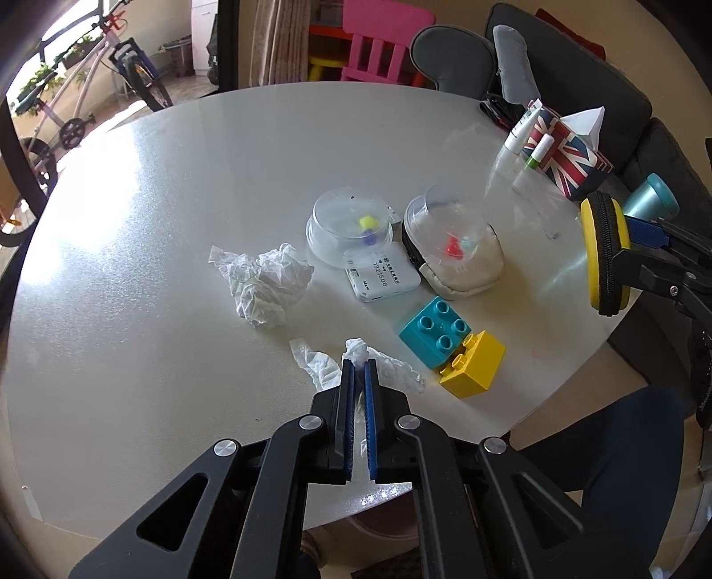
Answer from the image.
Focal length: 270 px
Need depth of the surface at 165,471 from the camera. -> 10.6 centimetres.
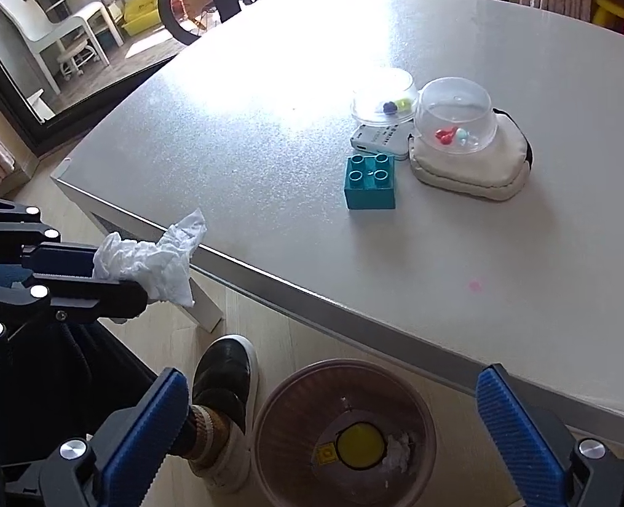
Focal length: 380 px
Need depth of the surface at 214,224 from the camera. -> 27.0 centimetres.
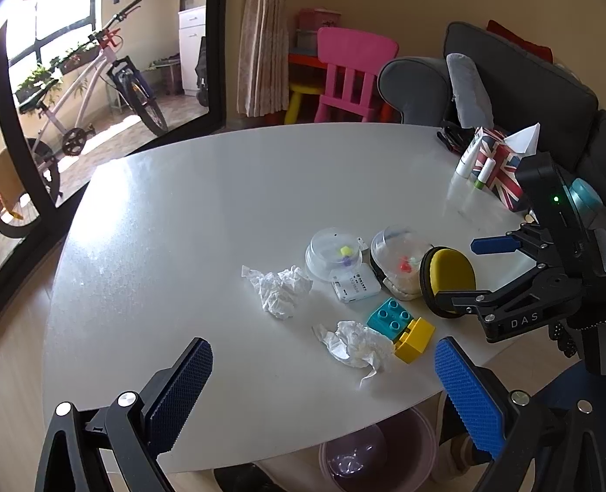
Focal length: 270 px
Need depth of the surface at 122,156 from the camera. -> 127.2 centimetres.
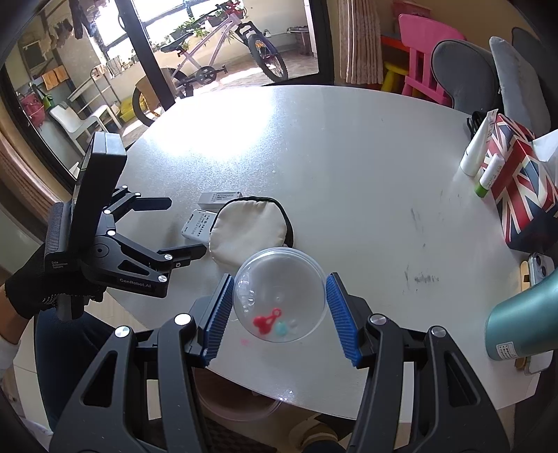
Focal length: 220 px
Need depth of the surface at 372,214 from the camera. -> 21.3 centimetres.
